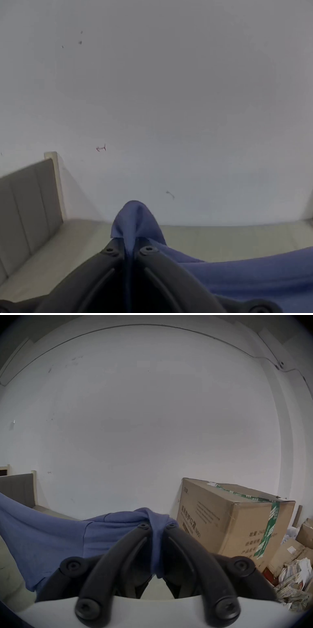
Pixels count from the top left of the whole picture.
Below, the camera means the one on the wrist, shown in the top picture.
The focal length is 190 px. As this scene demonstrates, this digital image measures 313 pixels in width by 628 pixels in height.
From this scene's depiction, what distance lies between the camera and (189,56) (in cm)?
76.8

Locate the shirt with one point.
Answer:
(289,271)

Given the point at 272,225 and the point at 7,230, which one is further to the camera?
the point at 272,225

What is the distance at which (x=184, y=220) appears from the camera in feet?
3.002

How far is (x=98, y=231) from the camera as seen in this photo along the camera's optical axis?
0.841m

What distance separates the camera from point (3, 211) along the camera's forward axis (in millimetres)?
489

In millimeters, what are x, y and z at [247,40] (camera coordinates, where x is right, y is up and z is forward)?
(457, 553, 728)

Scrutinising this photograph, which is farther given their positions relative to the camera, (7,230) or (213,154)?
(213,154)

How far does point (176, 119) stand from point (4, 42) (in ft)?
3.883

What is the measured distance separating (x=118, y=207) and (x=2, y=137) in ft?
2.830

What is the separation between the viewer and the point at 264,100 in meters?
0.783

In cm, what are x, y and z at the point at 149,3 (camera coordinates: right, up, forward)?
(-0.5, 75.5, 71.7)

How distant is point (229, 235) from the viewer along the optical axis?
804 millimetres

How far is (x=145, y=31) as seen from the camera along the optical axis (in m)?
0.752

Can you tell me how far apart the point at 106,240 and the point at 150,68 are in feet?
2.667

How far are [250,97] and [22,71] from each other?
122.0cm

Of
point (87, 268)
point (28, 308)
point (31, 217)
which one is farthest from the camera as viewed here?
point (31, 217)

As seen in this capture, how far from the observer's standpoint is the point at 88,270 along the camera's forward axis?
6.9 centimetres
